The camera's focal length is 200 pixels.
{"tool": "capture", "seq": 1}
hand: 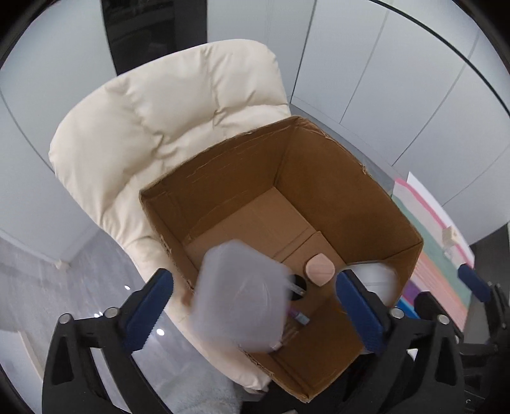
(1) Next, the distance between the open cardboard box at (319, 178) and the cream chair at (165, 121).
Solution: The vector from the open cardboard box at (319, 178) to the cream chair at (165, 121) has a length of 0.301 m.
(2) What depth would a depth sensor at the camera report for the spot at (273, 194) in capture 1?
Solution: The spot at (273, 194) in capture 1 appears at a camera distance of 0.467 m.
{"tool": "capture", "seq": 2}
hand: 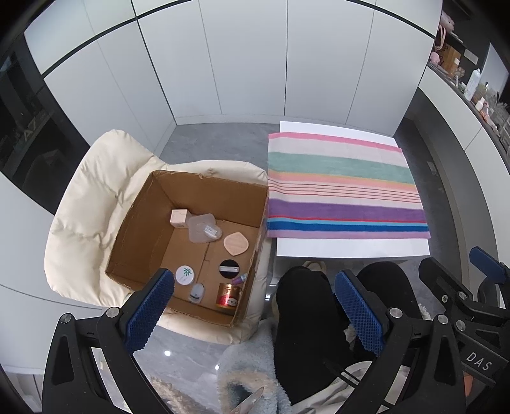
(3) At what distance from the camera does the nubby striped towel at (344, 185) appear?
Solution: The camera sees the nubby striped towel at (344, 185) at a depth of 0.587 m.
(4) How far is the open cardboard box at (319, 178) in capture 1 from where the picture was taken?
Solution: The open cardboard box at (319, 178) in capture 1 sits 0.344 m from the camera.
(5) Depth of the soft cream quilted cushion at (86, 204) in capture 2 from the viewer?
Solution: The soft cream quilted cushion at (86, 204) in capture 2 appears at a camera distance of 0.389 m.
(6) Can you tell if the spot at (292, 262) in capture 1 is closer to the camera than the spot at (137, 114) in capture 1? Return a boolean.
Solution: False
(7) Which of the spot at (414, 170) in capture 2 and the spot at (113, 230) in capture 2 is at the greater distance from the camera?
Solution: Of the spot at (414, 170) in capture 2 and the spot at (113, 230) in capture 2, the one sitting further away is the spot at (414, 170) in capture 2.
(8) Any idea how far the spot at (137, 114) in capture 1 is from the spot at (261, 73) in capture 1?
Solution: Between the spot at (137, 114) in capture 1 and the spot at (261, 73) in capture 1, the distance is 0.269 m.
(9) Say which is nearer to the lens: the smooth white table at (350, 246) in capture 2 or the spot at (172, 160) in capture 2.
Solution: Of the smooth white table at (350, 246) in capture 2 and the spot at (172, 160) in capture 2, nearest the camera position is the smooth white table at (350, 246) in capture 2.
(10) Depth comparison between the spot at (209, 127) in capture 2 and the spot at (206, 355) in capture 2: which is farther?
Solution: Comparing the spot at (206, 355) in capture 2 and the spot at (209, 127) in capture 2, the more distant object is the spot at (209, 127) in capture 2.
